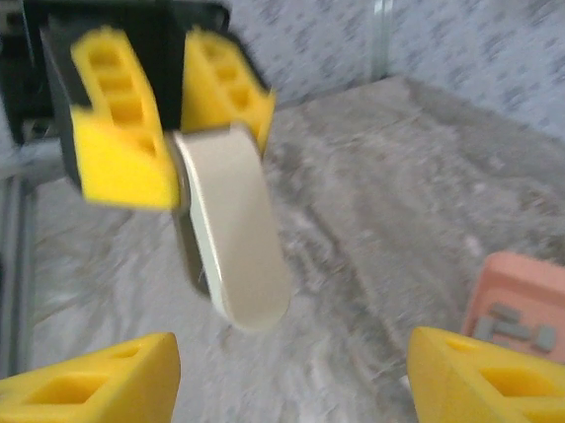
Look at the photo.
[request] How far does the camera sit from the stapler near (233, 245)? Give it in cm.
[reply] 11.6 centimeters
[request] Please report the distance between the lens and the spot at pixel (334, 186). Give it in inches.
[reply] 20.6 inches
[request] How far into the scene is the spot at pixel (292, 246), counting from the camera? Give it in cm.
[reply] 44.5 centimeters
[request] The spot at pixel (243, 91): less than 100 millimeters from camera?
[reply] No
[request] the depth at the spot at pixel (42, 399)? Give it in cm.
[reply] 6.8 centimeters
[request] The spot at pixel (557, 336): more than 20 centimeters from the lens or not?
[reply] Yes
